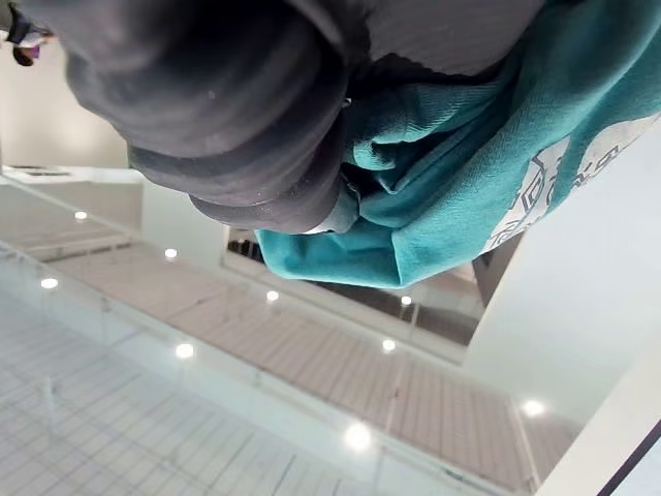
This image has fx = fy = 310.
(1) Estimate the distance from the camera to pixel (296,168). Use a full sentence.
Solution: From the look of it, pixel (296,168) is 6.8 cm from the camera.
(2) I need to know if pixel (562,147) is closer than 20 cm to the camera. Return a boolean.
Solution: True
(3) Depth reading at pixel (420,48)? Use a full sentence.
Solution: Pixel (420,48) is at a depth of 7.8 cm.
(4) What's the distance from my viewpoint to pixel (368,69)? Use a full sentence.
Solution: The estimated depth of pixel (368,69) from the camera is 8.0 cm.
